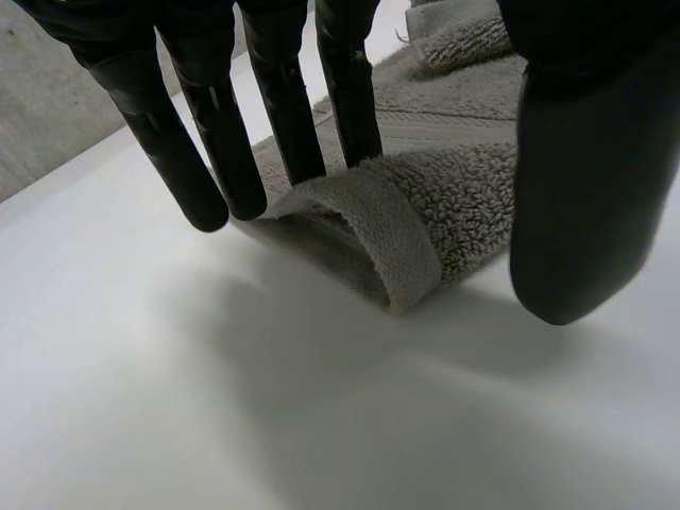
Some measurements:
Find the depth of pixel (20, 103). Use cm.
52.7 cm.

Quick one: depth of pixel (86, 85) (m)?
0.574 m.

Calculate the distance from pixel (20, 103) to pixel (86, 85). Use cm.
8.4 cm.

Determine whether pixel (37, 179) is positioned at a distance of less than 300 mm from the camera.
No.

